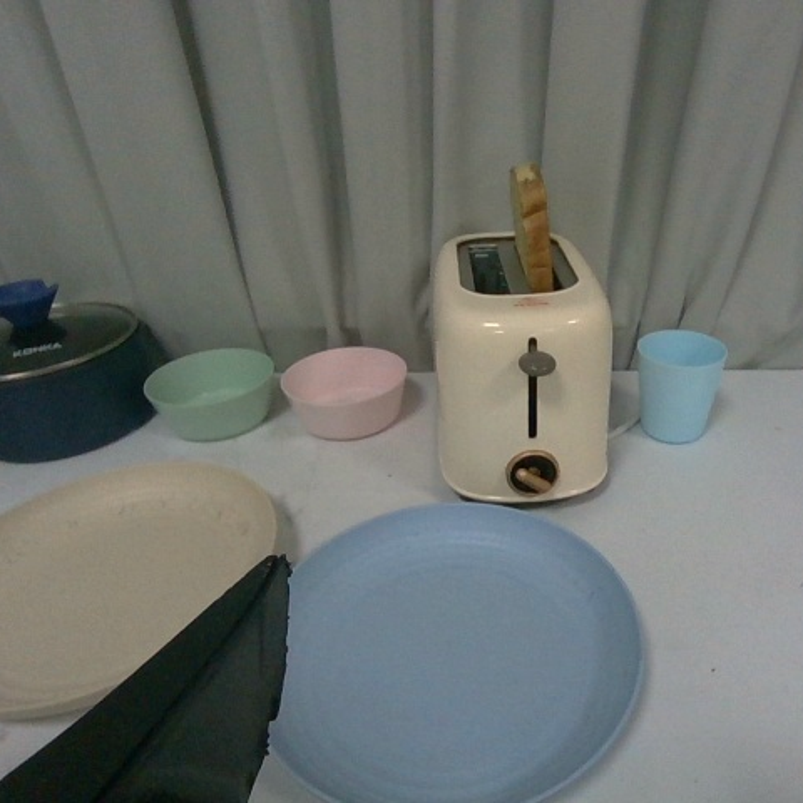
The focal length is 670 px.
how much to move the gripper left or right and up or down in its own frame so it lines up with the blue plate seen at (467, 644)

left 1.7cm, down 25.3cm

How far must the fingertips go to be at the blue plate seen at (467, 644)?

~32.3cm

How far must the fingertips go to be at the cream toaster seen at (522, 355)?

~35.5cm

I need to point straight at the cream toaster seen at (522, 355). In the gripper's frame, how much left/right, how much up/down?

right 1.9cm, down 12.4cm

